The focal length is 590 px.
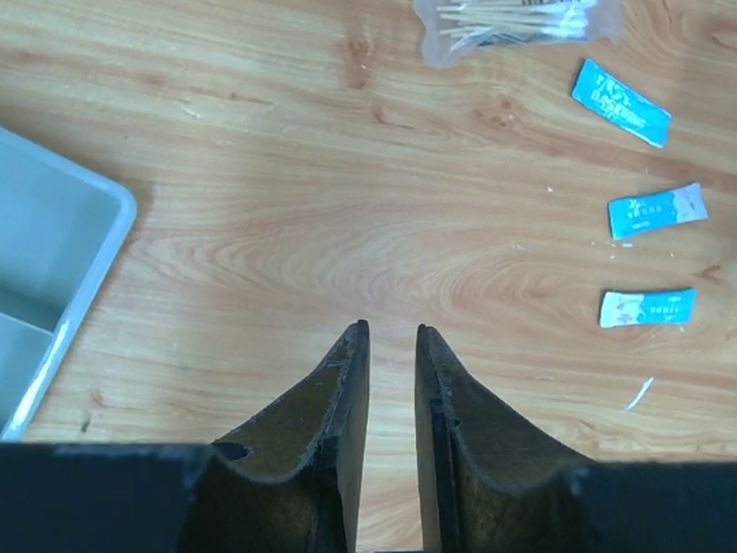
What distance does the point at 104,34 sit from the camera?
0.924ft

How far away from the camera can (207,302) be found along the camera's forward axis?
0.32 metres

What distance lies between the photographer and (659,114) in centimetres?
36.6

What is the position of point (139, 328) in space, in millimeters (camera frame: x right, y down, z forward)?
(-116, 27, 308)

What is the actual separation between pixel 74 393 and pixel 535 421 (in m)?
0.27

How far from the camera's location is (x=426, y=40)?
0.32 m

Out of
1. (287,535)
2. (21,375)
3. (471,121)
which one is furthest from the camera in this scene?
(471,121)

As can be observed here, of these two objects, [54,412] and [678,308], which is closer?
[54,412]

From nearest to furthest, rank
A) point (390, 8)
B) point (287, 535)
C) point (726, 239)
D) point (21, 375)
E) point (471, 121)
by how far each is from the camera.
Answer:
point (287, 535) < point (21, 375) < point (390, 8) < point (471, 121) < point (726, 239)

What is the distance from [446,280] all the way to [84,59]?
0.716 feet

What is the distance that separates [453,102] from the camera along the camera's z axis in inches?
13.10

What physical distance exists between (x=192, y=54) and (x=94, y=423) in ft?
0.63

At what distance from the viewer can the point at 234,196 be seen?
30.9 cm

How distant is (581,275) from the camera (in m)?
0.37

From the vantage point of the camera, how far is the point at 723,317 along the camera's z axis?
1.350 ft

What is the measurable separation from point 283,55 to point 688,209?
0.28 metres

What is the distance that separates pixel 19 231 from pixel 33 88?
0.07 meters

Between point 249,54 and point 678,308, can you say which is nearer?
point 249,54

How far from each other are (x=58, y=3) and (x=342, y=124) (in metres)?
0.14

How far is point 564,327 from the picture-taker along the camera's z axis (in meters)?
0.38

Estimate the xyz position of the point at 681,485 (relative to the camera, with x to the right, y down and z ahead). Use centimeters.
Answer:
(1.8, 1.2, 3.3)

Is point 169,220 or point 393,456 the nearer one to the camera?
point 169,220

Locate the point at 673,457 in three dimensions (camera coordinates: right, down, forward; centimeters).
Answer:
(22.1, 13.2, 42.0)
